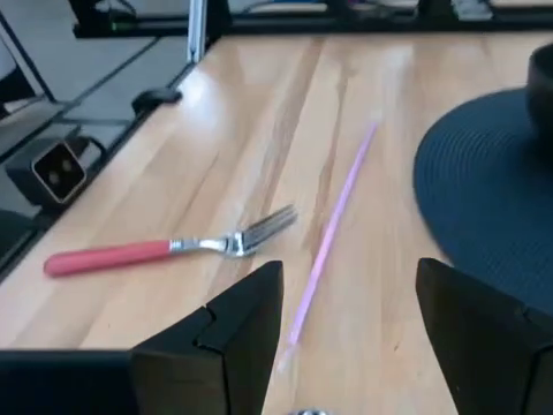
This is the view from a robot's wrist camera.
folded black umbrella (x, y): no folded black umbrella visible
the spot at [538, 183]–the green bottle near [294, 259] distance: not in the image
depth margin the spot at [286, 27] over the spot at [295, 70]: 4.0 inches
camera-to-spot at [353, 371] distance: 8.3 inches
